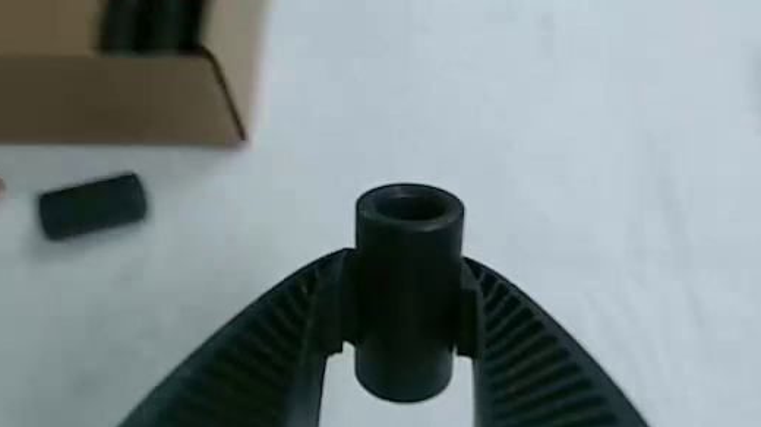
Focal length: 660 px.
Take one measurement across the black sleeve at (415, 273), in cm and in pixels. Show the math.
Physical span ≈ 4.4 cm
Edge pixels: (414, 401), (417, 185)
Span in the image = √((417 - 414)² + (401 - 185)²) = 216 px
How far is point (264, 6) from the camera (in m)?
0.29
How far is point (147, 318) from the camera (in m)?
0.22
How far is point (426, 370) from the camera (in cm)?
13.1
